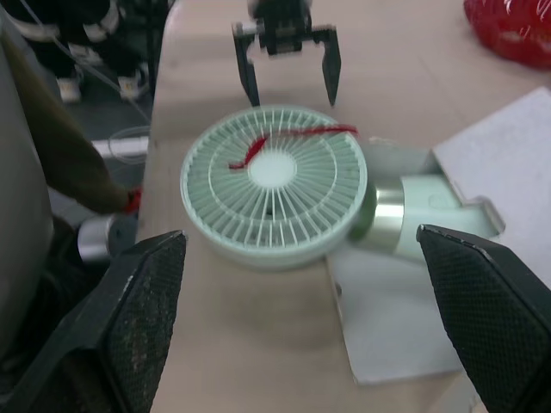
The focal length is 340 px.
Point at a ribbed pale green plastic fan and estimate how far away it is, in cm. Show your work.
Position in the image: (274, 214)
Edges: (181, 188), (365, 188)
Span in the image = 365 - 181 = 184 px
Physical span ≈ 13.4 cm
Distance from the camera = focal length * physical span / span in the image = 340 * 13.4 / 184 = 24.8 cm
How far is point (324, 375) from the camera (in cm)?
23.3
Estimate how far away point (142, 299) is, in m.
0.069
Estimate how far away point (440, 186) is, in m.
0.254
